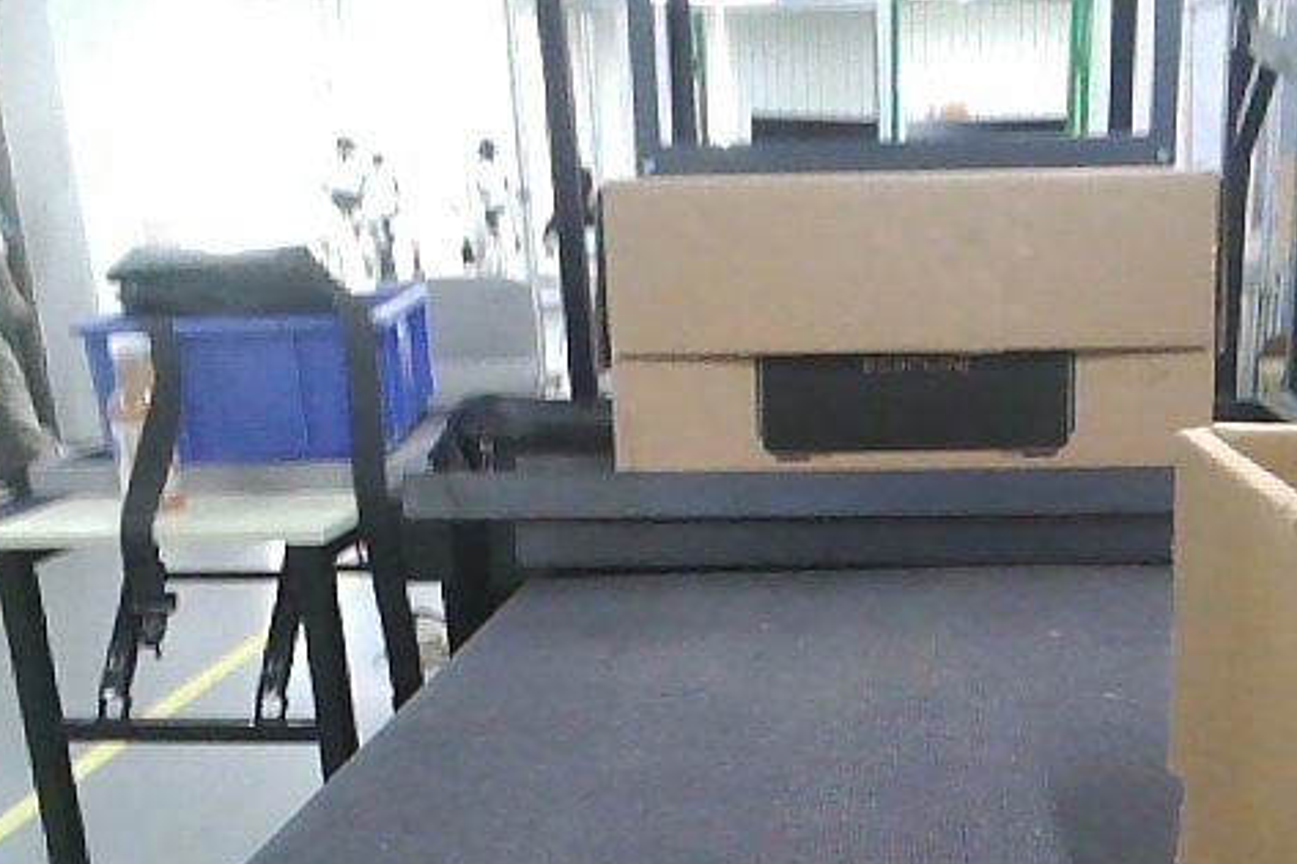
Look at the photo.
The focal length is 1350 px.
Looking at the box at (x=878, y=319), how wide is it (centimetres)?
approx. 21.1 cm
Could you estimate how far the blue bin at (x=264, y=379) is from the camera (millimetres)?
approx. 1467 mm
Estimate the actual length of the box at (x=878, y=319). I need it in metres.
approx. 0.442 m
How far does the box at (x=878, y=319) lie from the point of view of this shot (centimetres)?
approx. 99.8 cm
